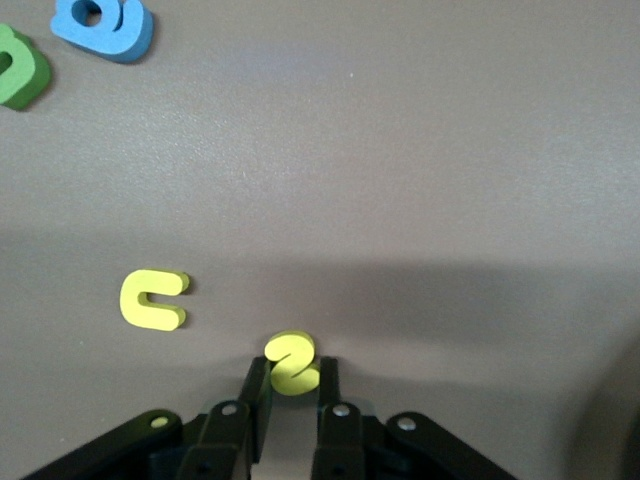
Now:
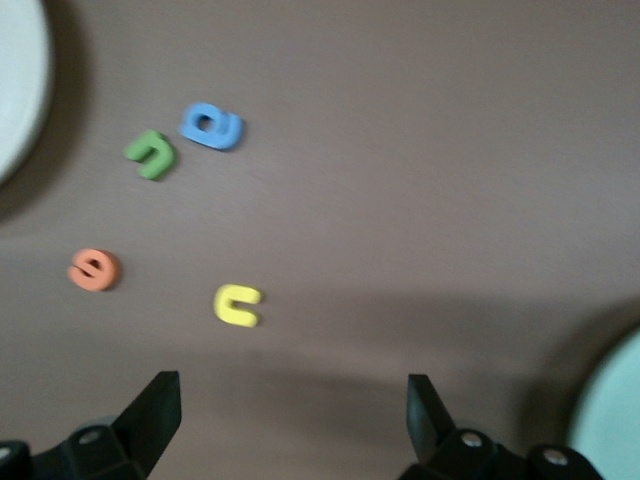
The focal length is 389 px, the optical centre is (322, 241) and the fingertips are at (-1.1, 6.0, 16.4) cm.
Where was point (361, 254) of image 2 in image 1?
[338, 218]
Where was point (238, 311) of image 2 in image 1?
[153, 307]
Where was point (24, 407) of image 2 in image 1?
out of view
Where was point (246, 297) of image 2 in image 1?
[166, 287]
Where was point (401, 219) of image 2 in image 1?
[396, 166]
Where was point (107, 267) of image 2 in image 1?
out of view
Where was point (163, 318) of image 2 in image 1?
[42, 321]
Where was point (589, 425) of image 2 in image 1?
out of view
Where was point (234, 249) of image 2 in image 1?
[146, 214]
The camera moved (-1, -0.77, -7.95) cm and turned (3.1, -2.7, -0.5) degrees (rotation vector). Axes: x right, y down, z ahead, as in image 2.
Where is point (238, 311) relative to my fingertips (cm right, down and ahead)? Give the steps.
Same point in image 1: (153, 307)
Lens distortion: small
With the camera's turn undone = (153, 307) rotated by (-3.1, 2.7, 0.5) degrees = (172, 326)
Parallax in x = 172 - 238 = -66 px
Pixels from centre = 172 - 322 = -150 px
Depth = (focal length * move right - pixels from centre * move ahead) / parallax = (389 * (-1) - (-150) * (-7.95)) / (-66) = (-389 - 1192.5) / (-66) = -1581.5 / (-66) = 24.0 cm
Right of the camera = (x - centre x) * depth / focal length = (238 - 322) * 24.0 / 389 = -5.2 cm
Down from the camera = (y - centre y) * depth / focal length = (311 - 241) * 24.0 / 389 = 4.3 cm
Offset = (right, down, depth) - fingertips = (-5.2, 4.3, 24.0) - (-1.1, 6.0, 16.4) = (-4.1, -1.7, 7.6) cm
Is that point where the fingertips would close? no
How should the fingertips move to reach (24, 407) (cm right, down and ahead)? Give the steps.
Same point in image 1: out of view, so can't triangulate
Depth by eye ≈ 24.9 cm
Right of the camera ≈ -19.3 cm
Down from the camera ≈ 10.8 cm
Offset = (right, down, depth) - fingertips = (-19.3, 10.8, 24.9) - (-1.1, 6.0, 16.4) = (-18.2, 4.8, 8.5) cm
Is that point where the fingertips would close? no
